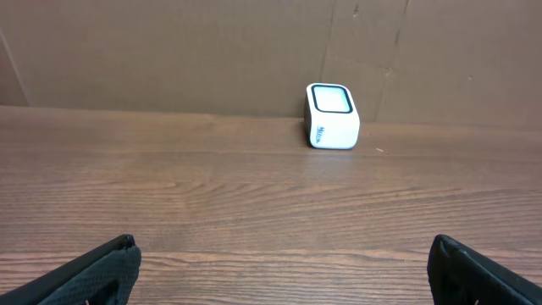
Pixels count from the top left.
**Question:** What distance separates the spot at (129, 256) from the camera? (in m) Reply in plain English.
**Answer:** Its depth is about 0.090 m.

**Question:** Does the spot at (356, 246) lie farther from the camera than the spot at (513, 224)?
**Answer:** No

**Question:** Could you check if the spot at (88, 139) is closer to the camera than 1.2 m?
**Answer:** Yes

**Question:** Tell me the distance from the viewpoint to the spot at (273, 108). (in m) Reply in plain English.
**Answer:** I'd say 0.633 m.

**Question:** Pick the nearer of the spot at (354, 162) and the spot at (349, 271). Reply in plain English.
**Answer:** The nearer one is the spot at (349, 271).

